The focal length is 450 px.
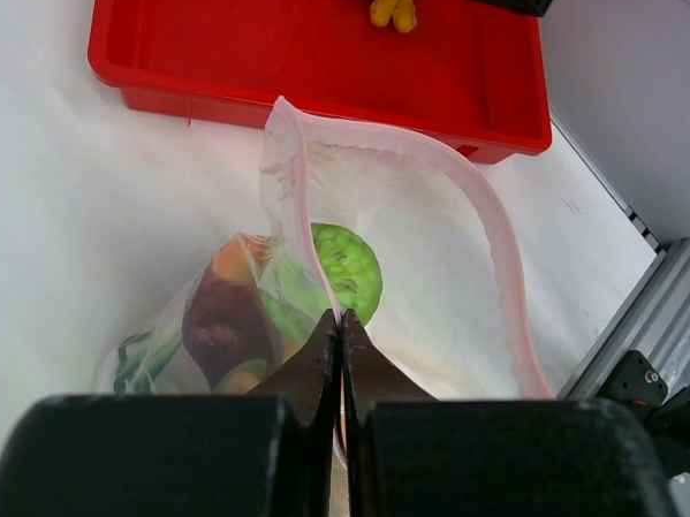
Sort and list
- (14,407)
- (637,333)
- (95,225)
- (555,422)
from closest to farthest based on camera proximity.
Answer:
(555,422) < (14,407) < (95,225) < (637,333)

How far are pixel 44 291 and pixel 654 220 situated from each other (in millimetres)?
758

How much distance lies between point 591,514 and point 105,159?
1.475 ft

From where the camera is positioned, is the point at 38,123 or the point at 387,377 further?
the point at 38,123

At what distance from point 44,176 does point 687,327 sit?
0.76 metres

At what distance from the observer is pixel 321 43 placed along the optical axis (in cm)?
49.8

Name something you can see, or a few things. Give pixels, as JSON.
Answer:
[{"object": "zipper", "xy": [495, 251]}]

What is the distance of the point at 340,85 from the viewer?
49.4 cm

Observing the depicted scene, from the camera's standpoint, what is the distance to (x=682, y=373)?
56.7 cm

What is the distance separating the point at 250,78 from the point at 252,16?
75 mm

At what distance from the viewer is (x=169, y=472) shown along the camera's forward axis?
0.03m

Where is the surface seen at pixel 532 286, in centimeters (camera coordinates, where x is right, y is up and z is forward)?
(21.9, -3.2, 52.3)

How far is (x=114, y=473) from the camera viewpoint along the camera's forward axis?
31 mm

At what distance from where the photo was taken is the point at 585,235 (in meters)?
0.57

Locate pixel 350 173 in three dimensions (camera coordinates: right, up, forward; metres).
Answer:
(0.006, 0.090, 0.479)

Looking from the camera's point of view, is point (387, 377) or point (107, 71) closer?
point (387, 377)

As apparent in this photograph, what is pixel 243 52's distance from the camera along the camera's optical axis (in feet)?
1.53

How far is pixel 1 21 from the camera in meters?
0.40
